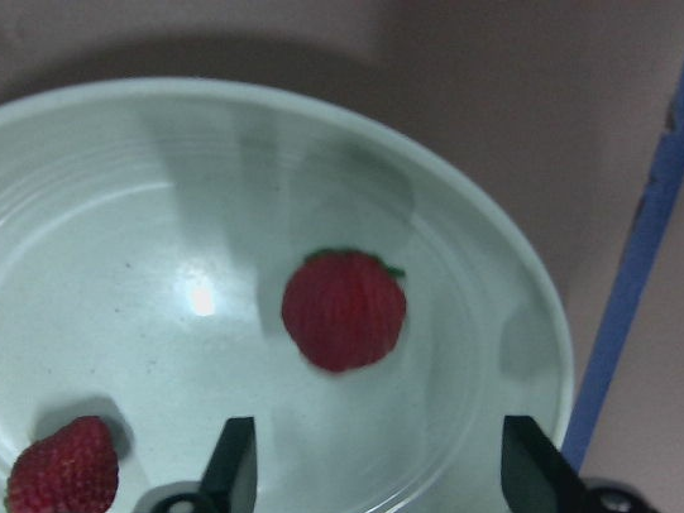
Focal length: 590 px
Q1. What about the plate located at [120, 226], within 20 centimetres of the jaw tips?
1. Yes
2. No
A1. 1

